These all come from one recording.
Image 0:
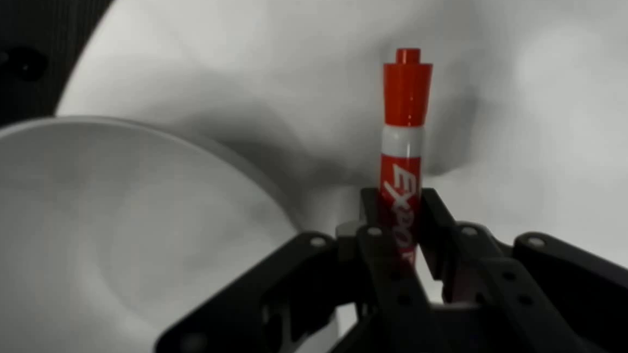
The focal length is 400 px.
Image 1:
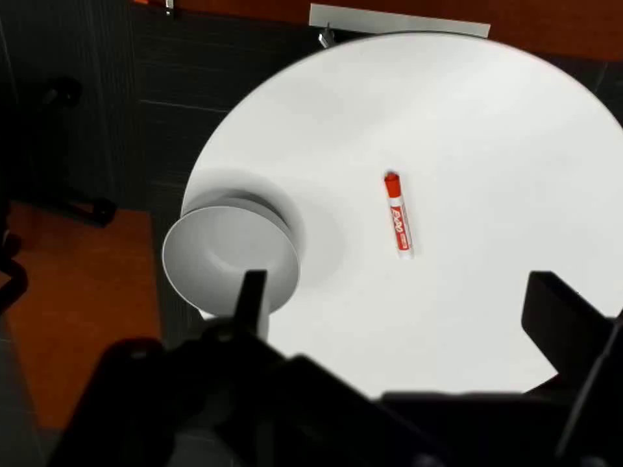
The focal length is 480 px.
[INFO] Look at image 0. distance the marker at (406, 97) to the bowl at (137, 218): 140 millimeters
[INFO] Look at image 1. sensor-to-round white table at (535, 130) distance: 534 millimeters
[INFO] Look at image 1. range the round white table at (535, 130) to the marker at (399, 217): 179 millimeters
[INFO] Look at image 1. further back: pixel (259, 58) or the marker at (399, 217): pixel (259, 58)
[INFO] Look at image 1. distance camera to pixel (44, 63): 1240 millimeters
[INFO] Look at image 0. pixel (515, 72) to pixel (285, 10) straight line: 110 millimeters
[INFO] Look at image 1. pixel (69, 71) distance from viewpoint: 1245 millimeters
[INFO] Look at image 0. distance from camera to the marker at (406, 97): 144 millimeters
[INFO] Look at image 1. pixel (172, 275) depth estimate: 587 millimeters
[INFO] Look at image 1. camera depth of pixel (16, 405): 1984 millimeters
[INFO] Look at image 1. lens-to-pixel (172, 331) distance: 1691 millimeters
